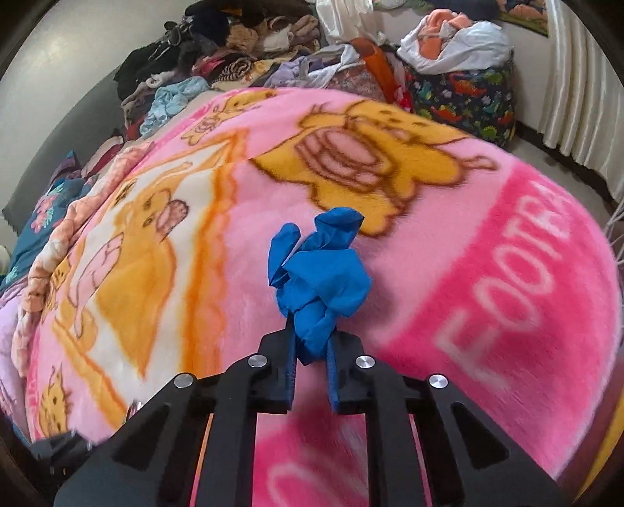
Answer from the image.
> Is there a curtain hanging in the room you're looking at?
Yes, a pale curtain hangs at the right side of the view.
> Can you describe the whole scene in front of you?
My black gripper is holding a bunched-up piece of blue material above a fuzzy pink covering with yellow cartoon animals on it. Behind it are heaps of clothes and fabric in many colors. A pale curtain hangs on the right, near a dark patterned container with more cloth on top.
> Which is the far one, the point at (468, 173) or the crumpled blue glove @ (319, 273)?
the point at (468, 173)
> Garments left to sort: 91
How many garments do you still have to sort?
I still have 91 garments to sort.
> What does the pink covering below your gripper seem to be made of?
It seems to be made of a soft, fuzzy plush fabric.
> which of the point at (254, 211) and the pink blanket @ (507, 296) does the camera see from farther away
the point at (254, 211)
